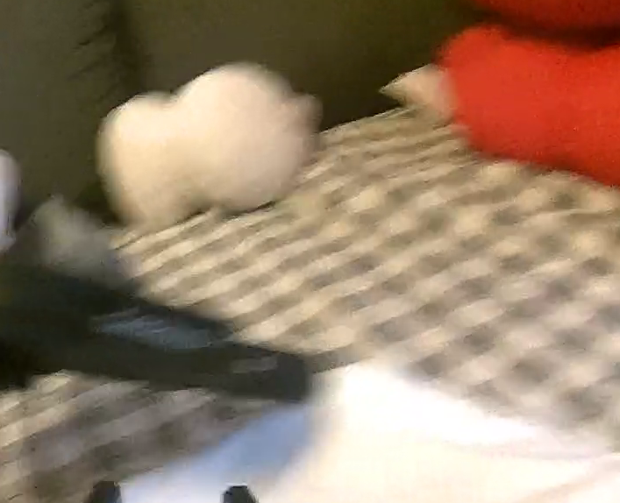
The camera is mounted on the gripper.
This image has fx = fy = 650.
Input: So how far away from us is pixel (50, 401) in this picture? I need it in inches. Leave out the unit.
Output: 12.5
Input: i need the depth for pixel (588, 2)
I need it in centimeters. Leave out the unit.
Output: 39.5
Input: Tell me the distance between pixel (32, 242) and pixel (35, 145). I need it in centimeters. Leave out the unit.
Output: 14.2
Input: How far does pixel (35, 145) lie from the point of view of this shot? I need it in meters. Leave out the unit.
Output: 0.508
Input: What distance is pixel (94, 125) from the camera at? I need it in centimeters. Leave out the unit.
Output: 52.9
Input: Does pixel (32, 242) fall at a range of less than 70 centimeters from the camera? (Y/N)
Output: Y.
